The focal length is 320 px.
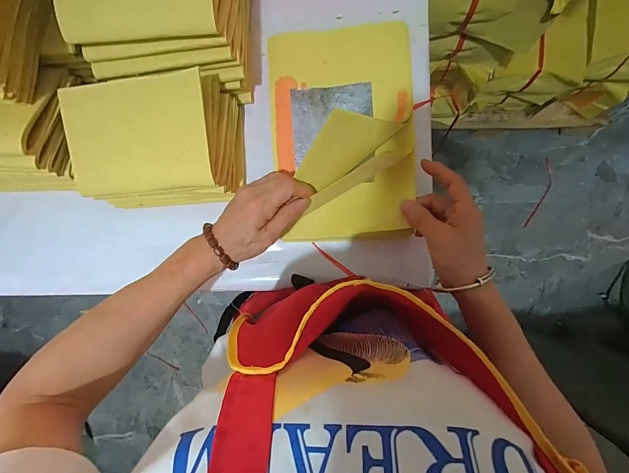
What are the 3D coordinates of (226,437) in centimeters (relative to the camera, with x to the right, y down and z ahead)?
(-3.9, 8.9, 14.4)

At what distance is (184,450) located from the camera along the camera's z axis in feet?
0.487

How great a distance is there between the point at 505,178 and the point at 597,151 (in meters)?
0.366

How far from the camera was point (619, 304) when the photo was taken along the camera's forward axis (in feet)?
4.091

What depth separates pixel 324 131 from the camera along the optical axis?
0.283 metres

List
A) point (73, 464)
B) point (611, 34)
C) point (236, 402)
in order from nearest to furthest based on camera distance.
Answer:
point (236, 402)
point (73, 464)
point (611, 34)

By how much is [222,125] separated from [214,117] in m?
0.018

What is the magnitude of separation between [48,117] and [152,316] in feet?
0.791

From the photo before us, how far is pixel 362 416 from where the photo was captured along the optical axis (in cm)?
15.1

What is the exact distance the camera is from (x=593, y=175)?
1.286 m

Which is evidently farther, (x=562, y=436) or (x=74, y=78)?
(x=74, y=78)

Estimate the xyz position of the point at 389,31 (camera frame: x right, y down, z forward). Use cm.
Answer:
(8.5, -23.1, 36.6)

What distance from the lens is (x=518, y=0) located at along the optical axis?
1.930 feet

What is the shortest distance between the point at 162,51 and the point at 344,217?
0.257 meters

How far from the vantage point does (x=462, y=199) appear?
0.998 ft

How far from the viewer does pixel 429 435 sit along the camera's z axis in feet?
0.470

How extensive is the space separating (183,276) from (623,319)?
5.318 feet

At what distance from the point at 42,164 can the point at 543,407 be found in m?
0.530

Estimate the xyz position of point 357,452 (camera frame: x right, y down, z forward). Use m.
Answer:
(0.019, 0.095, 0.143)

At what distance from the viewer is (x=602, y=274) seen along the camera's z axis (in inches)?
50.32

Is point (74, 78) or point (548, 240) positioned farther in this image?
point (548, 240)

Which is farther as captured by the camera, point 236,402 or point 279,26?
point 279,26

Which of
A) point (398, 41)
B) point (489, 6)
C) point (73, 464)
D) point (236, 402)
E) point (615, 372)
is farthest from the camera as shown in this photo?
point (615, 372)
